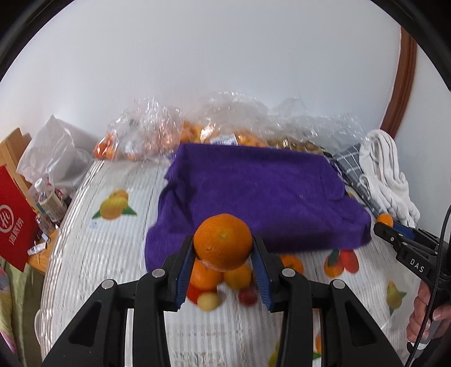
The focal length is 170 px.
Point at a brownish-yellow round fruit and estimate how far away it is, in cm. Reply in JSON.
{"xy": [223, 238], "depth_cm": 10.6}
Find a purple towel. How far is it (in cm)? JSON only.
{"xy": [290, 198], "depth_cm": 29.9}
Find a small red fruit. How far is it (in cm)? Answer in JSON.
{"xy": [248, 298], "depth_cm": 17.0}
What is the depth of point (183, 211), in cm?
24.2
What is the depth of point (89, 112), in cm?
35.3
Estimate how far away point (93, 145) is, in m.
0.431
